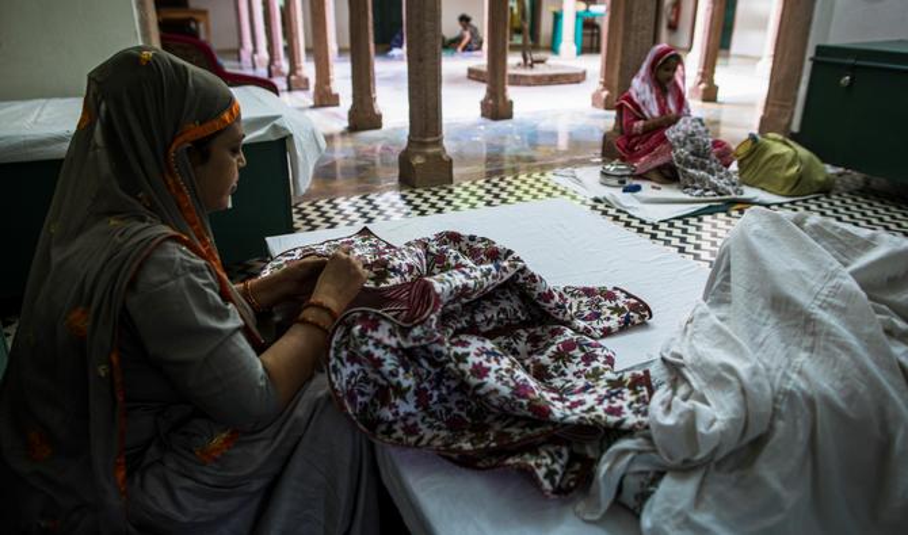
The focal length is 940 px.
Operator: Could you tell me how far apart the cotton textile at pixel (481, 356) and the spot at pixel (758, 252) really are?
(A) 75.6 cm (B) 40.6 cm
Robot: A
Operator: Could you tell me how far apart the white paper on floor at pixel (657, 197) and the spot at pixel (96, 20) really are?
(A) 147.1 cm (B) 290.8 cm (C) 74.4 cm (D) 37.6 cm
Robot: B
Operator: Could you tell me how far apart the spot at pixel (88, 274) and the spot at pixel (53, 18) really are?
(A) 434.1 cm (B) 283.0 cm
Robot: B
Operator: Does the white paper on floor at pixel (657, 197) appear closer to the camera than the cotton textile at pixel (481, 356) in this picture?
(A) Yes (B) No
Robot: B
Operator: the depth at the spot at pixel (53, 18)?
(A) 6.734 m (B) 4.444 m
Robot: B
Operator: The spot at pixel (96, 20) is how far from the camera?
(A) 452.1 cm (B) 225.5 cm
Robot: A
